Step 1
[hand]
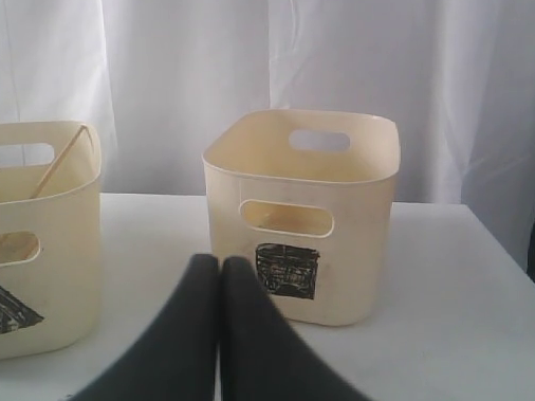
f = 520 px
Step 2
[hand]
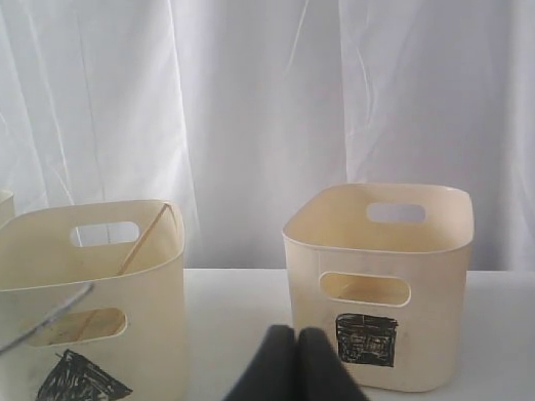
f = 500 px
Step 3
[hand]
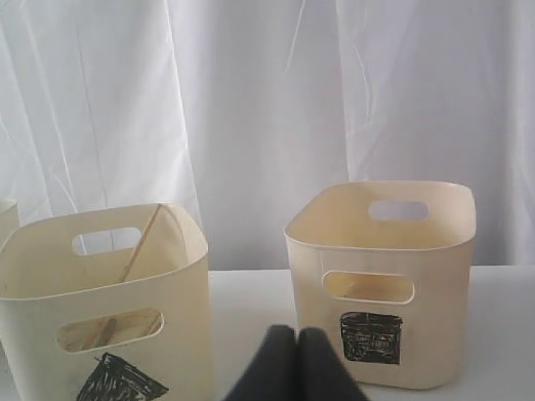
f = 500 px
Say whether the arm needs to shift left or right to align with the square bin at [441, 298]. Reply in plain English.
The square bin at [441, 298]? right.
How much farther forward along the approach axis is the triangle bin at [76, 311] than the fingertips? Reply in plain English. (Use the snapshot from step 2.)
24.1 centimetres in the pointing direction.
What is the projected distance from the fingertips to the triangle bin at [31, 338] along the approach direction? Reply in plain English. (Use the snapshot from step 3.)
Around 23.5 centimetres forward.
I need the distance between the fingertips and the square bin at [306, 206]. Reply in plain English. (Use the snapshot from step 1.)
Something like 32.1 centimetres.
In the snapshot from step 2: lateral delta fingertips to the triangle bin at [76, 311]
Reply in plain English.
Around 16.4 centimetres left.
